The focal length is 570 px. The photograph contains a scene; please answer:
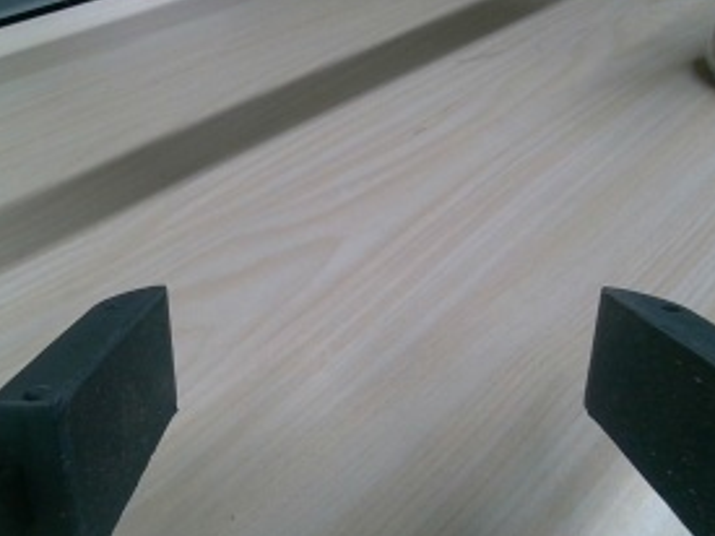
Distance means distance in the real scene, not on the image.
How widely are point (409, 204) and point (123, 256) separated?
0.319ft

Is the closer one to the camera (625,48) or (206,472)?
(206,472)

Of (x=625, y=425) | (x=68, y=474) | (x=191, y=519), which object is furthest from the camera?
(x=191, y=519)

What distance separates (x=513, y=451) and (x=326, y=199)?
10.9cm

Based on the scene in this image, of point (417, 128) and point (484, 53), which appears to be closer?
point (417, 128)

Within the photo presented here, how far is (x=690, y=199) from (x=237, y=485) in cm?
16.8

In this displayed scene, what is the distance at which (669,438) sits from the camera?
79mm

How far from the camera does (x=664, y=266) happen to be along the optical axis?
0.168 metres

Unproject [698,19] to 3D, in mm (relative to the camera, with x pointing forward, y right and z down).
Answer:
(311, 182, -133)

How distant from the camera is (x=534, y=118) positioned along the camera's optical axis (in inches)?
9.33

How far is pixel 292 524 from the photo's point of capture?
0.115 m

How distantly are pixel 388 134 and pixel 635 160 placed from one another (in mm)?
93

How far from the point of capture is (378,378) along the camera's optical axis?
14.1 cm

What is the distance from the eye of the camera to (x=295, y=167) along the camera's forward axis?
21.7 centimetres

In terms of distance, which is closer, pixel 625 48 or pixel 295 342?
pixel 295 342

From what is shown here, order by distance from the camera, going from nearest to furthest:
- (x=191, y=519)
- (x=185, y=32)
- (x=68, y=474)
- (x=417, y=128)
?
1. (x=68, y=474)
2. (x=191, y=519)
3. (x=417, y=128)
4. (x=185, y=32)

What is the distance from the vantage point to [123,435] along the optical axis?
0.075 metres

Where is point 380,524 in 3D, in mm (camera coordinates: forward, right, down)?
(114, 5, 52)

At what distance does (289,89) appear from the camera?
267 mm

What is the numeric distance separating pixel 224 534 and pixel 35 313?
0.311 ft

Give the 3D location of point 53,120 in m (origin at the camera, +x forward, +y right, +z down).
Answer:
(0.256, -0.141, -0.068)

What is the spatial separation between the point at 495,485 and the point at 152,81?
25.1 cm

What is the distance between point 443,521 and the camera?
114mm
